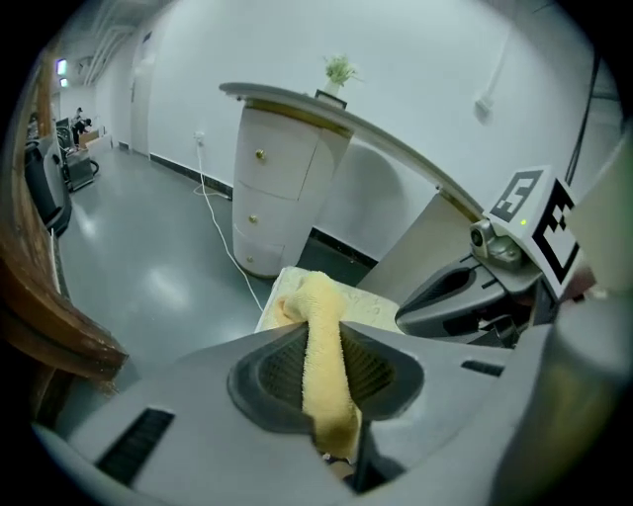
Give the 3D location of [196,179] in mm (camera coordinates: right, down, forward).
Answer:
(-1184, -694, 1115)

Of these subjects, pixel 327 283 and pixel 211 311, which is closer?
pixel 327 283

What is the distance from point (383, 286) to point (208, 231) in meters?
1.085

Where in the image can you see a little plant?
(340, 72)

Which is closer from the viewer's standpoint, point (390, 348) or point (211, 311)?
point (390, 348)

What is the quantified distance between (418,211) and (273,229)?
0.866 meters

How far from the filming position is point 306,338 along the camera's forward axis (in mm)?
101

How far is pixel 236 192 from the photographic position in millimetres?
484

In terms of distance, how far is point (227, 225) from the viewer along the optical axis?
915 mm

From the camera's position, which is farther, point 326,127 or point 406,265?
point 406,265

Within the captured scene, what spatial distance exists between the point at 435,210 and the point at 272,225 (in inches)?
24.16

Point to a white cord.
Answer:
[223,233]

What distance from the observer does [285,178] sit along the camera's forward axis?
41.5cm

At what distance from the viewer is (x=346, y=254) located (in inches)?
45.62

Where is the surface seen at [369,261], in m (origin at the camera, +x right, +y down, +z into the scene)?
(0.396, 0.082, 1.137)

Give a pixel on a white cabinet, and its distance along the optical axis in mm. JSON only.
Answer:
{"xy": [282, 187], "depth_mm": 433}

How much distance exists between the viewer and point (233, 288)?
2.220 feet

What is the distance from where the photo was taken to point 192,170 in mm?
1069

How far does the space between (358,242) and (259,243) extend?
0.724 metres

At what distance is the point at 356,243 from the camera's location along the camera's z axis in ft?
3.566

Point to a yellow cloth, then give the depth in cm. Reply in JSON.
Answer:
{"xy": [317, 292], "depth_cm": 11.8}
